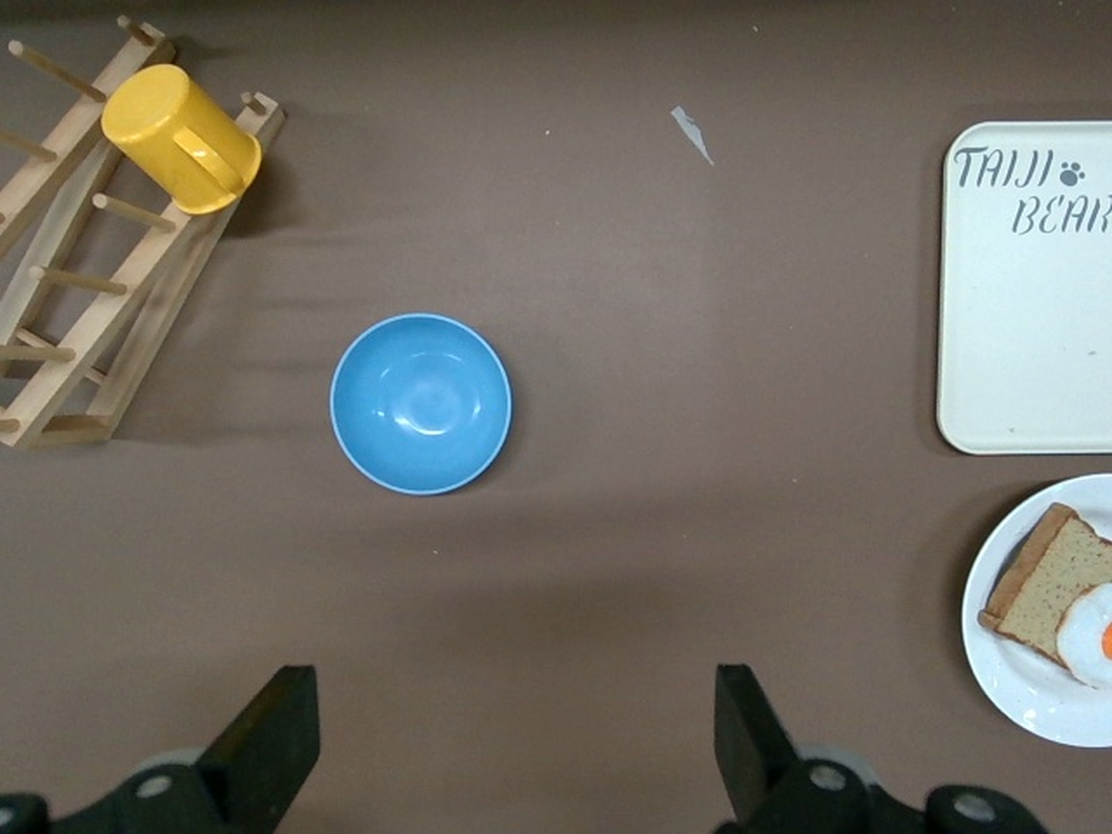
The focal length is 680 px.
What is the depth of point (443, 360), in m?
0.528
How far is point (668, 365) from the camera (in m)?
0.547
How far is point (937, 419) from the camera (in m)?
0.546
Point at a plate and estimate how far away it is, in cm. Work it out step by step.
Pixel: (1025, 334)
Edges: (1024, 122), (1024, 452)
Span in pixels = 452 - 122 = 330 px
True span ≈ 26.5 cm
Depth = focal length × true span / span in pixels = 680 × 26.5 / 330 = 54.6 cm
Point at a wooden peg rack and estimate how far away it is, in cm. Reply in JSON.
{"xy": [129, 313], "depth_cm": 48.3}
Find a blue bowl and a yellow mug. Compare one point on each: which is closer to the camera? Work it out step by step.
Blue bowl: pixel (423, 407), depth ≈ 53.6 cm
Yellow mug: pixel (160, 117), depth ≈ 42.1 cm
Compare the depths: 42.1 < 53.6
Closer: yellow mug
